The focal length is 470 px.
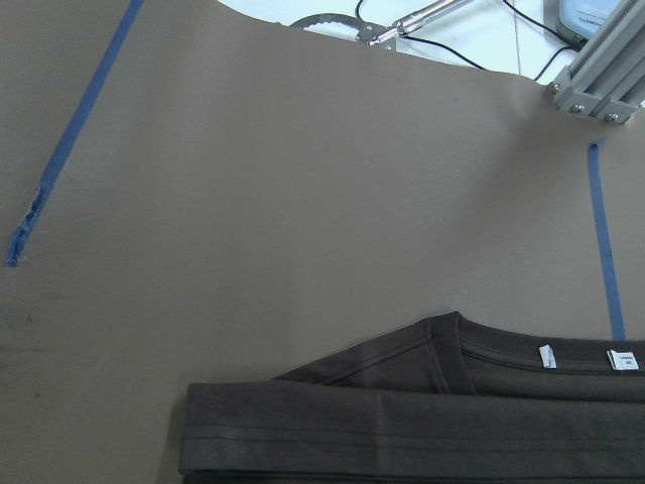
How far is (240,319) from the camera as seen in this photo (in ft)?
0.942

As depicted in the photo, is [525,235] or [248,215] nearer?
[248,215]

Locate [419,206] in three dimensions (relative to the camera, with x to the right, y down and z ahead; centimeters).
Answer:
(7.1, -2.8, 34.5)

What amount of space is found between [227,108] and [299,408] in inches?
8.81

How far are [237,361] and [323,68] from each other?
24.9 cm

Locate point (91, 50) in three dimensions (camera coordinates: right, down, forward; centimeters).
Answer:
(-17.8, -14.9, 35.9)

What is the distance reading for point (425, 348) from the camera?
297 millimetres

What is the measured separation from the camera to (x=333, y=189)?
340mm

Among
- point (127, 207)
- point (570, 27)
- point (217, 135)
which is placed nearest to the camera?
point (127, 207)

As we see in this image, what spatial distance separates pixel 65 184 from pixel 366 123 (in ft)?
0.724

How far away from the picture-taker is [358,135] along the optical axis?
1.197 ft

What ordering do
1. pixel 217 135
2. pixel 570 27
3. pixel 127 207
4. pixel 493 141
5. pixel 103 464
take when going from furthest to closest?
pixel 570 27, pixel 493 141, pixel 217 135, pixel 127 207, pixel 103 464

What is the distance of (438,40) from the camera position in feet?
1.925

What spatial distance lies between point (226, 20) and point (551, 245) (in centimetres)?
31.8

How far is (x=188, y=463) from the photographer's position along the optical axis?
0.812 feet

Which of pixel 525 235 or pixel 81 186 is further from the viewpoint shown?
pixel 525 235

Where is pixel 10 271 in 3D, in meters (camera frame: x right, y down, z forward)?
(-0.186, 0.016, 0.278)

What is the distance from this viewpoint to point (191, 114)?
34.8cm

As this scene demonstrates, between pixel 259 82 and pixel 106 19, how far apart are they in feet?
0.440

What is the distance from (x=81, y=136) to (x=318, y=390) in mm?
236

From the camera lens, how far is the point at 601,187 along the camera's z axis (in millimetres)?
381

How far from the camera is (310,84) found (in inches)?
14.96

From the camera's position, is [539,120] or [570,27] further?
[570,27]
